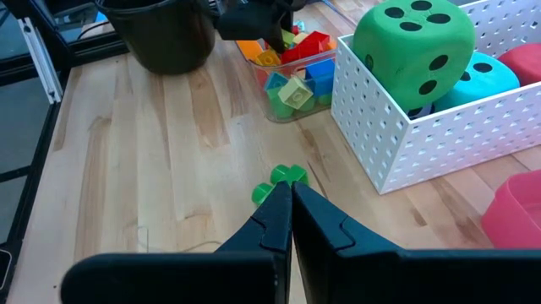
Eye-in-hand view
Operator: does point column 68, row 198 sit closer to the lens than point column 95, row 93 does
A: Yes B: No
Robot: A: Yes
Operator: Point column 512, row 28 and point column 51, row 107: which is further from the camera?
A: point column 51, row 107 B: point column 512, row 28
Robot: A: point column 51, row 107
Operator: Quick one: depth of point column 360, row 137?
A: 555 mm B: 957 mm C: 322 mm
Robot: C: 322 mm
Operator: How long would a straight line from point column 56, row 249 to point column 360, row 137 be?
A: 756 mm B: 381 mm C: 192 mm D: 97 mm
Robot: B: 381 mm
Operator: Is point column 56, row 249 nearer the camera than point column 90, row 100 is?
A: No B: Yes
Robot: B: Yes
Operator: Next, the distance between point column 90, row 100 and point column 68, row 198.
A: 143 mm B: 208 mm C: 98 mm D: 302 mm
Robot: B: 208 mm
